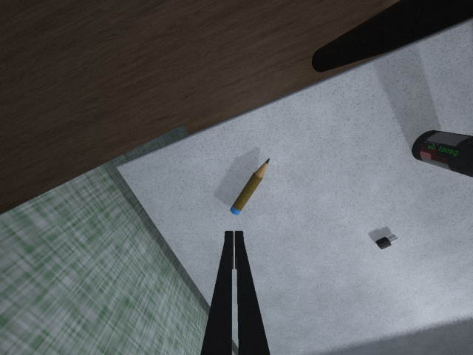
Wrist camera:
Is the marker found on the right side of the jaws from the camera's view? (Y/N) Y
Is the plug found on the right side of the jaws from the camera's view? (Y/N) Y
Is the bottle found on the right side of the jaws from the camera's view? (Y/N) Y
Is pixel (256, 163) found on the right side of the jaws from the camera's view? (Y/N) Y
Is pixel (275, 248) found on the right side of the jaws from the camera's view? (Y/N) Y
